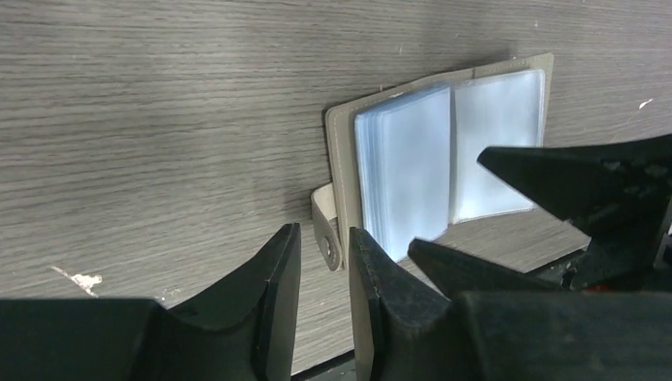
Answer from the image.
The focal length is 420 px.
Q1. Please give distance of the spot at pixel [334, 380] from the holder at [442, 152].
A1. 0.168 m

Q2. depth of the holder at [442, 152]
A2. 0.253 m

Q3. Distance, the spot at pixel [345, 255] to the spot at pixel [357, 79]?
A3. 0.101 m

